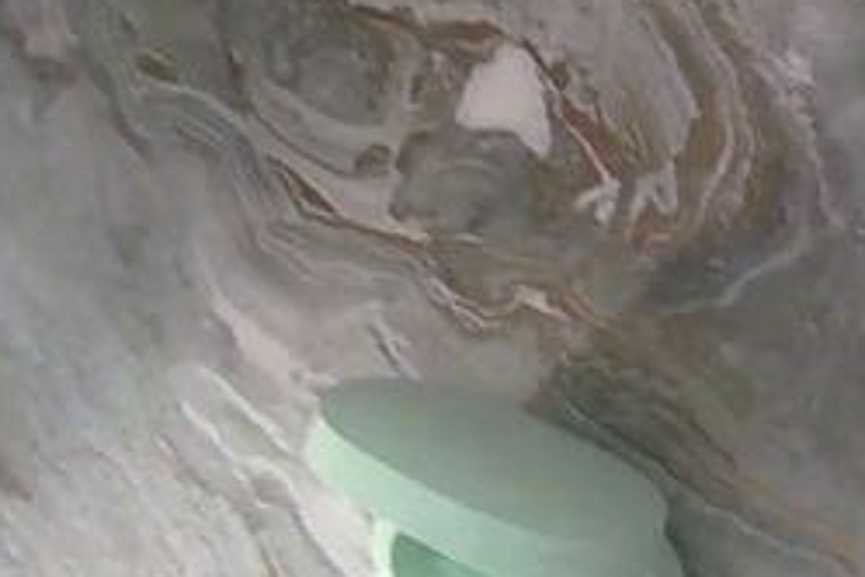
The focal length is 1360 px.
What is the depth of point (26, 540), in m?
0.316
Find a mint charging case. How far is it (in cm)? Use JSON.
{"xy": [526, 561], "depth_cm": 18.6}
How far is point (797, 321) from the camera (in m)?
0.220
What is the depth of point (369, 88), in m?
0.266
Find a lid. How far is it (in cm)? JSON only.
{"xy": [456, 467], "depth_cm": 19.7}
